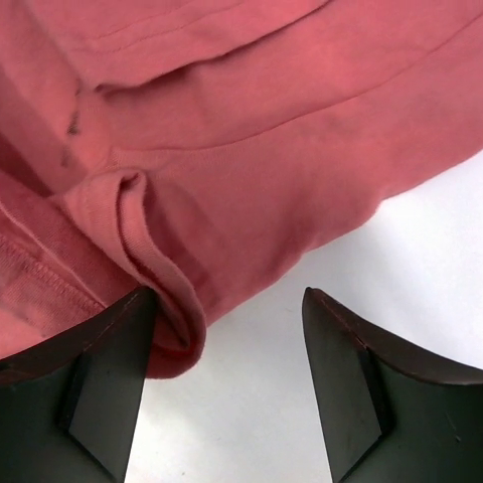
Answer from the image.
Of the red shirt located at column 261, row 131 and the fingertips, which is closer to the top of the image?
The red shirt located at column 261, row 131.
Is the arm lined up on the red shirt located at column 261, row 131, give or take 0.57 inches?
No.
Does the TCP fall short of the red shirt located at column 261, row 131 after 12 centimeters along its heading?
No.
